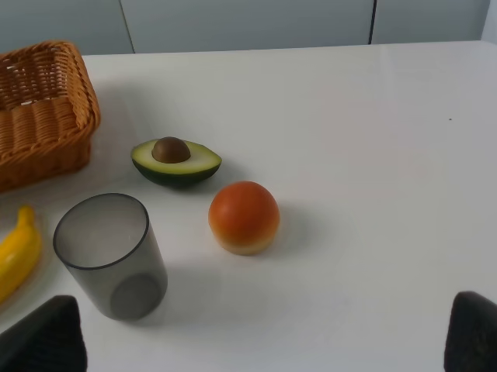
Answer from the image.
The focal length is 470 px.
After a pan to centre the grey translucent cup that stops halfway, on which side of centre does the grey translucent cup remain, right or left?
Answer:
left
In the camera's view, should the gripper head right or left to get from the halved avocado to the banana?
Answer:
left
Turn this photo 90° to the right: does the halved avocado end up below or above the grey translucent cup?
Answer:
below
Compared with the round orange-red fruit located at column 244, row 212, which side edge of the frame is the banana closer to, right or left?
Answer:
left
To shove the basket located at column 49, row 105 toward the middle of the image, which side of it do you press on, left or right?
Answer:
left
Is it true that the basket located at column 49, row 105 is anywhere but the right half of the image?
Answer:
yes
